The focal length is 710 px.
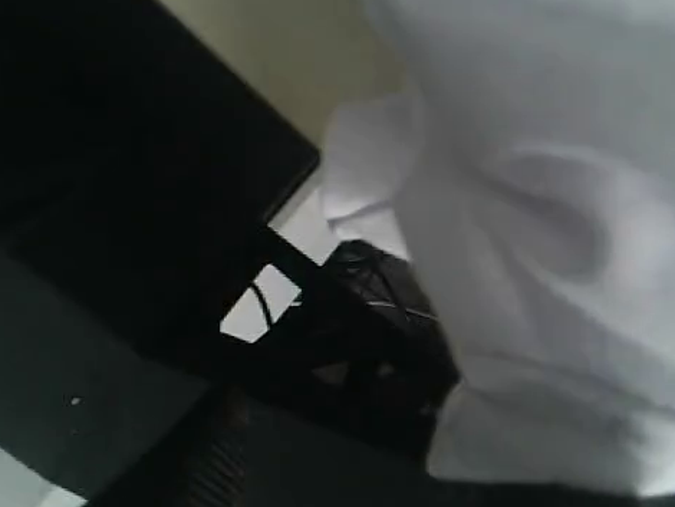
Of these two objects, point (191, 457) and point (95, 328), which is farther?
point (95, 328)

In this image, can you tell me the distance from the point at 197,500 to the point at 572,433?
0.050 meters

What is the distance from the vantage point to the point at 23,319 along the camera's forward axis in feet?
1.038

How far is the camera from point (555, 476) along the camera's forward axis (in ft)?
0.287

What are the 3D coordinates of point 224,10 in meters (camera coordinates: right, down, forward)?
(-0.024, -0.053, 0.154)

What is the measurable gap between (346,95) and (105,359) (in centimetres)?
20.7

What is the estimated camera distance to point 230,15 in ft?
0.508

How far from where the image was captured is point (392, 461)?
25.4 centimetres

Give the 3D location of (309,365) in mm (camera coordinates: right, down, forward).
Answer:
(-12, 49, 309)

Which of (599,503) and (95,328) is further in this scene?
(95,328)

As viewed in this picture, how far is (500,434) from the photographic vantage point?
103 millimetres

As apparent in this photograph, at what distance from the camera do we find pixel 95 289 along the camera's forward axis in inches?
12.19

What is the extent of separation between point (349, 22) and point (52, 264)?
0.200m

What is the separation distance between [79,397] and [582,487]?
11.67 inches

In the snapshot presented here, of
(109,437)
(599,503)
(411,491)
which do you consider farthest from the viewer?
(109,437)

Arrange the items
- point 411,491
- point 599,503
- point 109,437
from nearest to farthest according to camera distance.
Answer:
point 599,503
point 411,491
point 109,437

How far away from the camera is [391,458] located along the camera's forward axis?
254 mm

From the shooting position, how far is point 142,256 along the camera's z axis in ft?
1.032

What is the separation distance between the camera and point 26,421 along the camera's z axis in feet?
1.163

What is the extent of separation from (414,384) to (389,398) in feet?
0.037

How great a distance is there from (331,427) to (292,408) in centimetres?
2.0

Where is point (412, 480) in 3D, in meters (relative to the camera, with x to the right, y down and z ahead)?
(0.027, 0.080, 0.251)

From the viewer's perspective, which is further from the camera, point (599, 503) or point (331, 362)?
point (331, 362)
